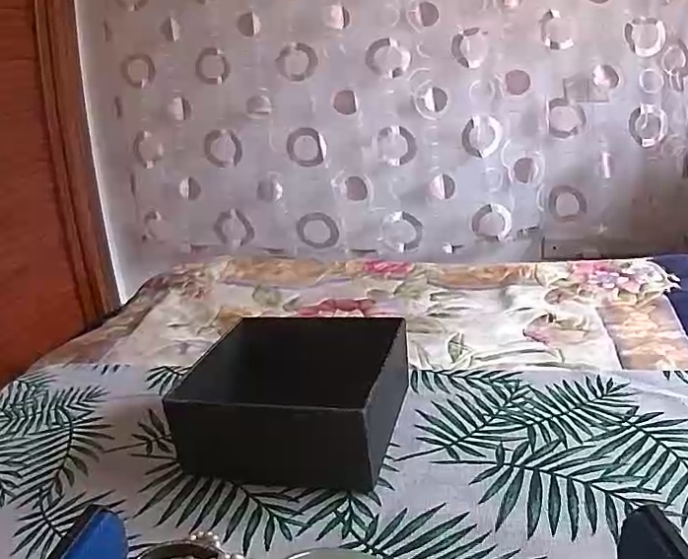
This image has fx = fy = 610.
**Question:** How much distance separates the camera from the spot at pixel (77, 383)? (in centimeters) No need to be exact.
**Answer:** about 52 centimeters

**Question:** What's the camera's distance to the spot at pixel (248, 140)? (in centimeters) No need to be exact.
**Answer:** about 226 centimeters

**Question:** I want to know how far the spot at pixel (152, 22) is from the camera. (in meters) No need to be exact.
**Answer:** about 2.16 meters

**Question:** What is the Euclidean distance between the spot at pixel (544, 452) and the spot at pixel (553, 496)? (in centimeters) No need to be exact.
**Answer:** about 4 centimeters

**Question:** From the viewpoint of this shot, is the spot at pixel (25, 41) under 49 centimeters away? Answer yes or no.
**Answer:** no

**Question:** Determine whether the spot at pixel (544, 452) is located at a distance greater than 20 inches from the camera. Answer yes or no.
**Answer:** no

